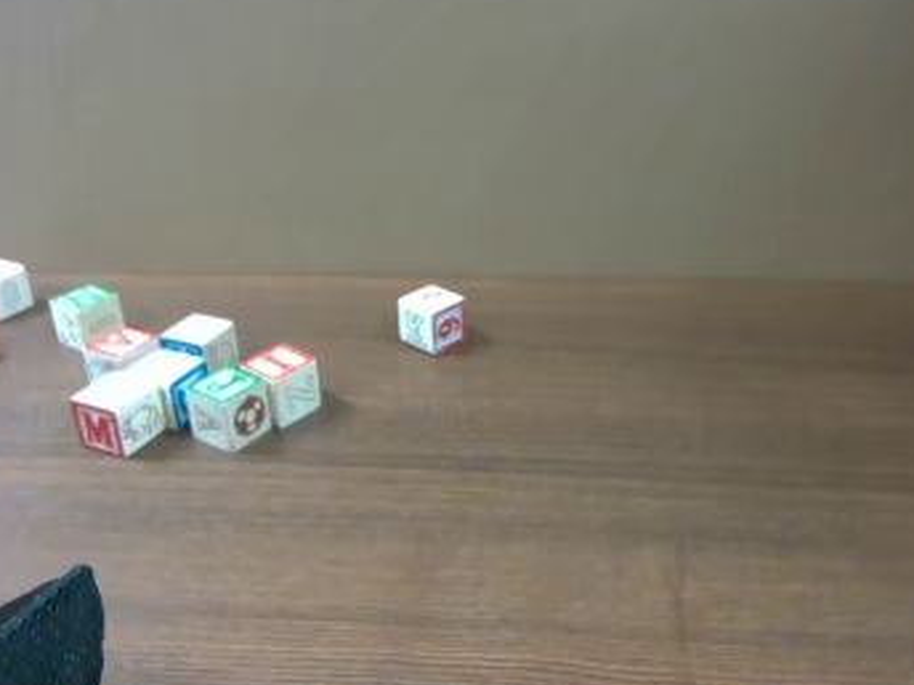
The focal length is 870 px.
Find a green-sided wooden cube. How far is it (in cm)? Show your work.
Position in the image: (227, 394)
Edge pixels: (189, 417), (267, 401)
Apparent size = sqrt((267 - 189)^2 + (417 - 401)^2) = 80 px
Actual size: about 3.9 cm
Depth = focal length * actual size / apparent size = 870 * 3.9 / 80 = 42.4 cm
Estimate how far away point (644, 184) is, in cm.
61.3
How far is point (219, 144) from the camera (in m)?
0.60
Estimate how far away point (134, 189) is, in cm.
61.8
